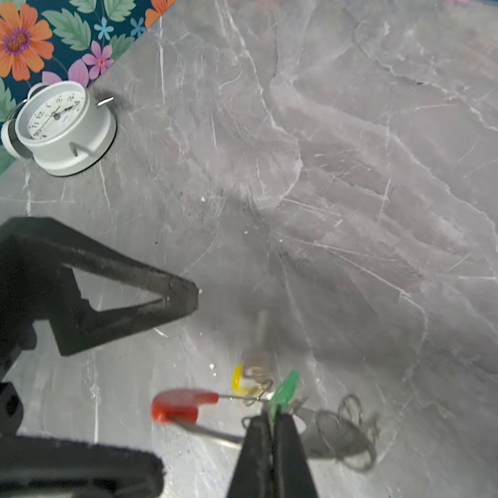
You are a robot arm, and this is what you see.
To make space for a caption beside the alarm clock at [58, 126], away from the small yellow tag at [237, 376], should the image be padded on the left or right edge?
left

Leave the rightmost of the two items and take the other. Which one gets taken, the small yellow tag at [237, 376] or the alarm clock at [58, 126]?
the alarm clock

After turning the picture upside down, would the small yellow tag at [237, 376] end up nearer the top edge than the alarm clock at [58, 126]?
yes

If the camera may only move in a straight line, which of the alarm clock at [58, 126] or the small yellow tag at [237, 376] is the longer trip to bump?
the alarm clock

